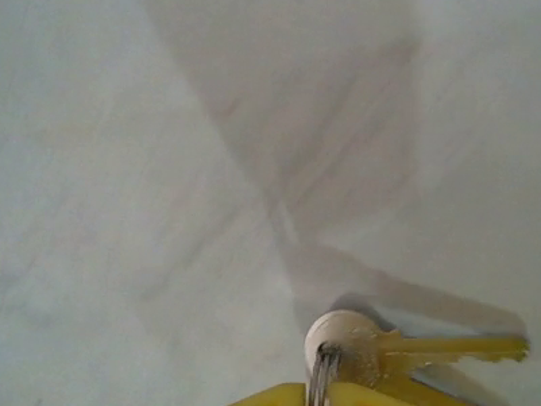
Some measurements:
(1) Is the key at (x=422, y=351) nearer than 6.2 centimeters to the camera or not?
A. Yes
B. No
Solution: B
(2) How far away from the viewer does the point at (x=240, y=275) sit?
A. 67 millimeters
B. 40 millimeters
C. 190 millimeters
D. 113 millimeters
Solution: D
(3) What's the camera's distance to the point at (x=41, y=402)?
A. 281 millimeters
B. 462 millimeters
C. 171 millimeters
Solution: C
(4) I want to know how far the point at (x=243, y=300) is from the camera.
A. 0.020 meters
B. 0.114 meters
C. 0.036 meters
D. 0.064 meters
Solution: B
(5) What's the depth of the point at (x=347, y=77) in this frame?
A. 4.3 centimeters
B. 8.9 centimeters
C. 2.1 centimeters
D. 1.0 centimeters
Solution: B
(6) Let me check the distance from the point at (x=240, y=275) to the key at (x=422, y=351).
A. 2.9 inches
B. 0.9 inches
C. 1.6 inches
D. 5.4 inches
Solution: C
